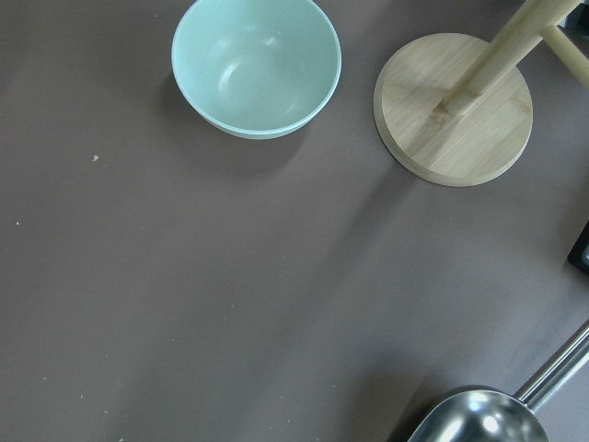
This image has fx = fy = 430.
How far would I have to move to get from the spot at (326,393) to the metal scoop at (479,420) in a straight line? Measure in millimeters. Number only. (Use "missing" if it's out of view.)
Answer: 119
Quick one: depth of the spot at (68,46)? Measure in millimeters. Number only.
Answer: 387
